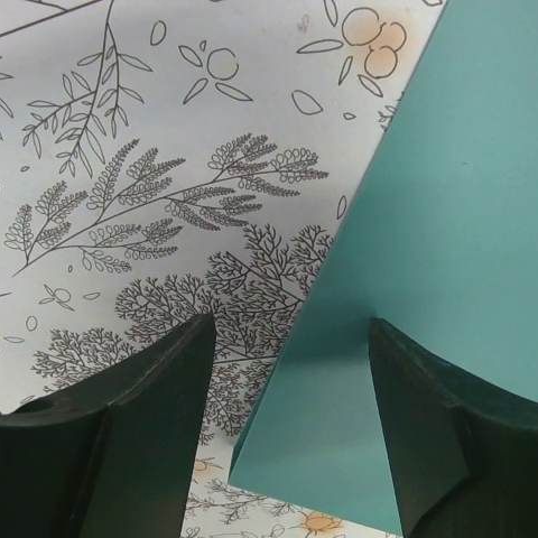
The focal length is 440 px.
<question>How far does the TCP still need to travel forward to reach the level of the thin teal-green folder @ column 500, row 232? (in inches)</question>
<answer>0.5</answer>
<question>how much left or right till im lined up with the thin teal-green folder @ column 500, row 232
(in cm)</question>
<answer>right 6.4</answer>
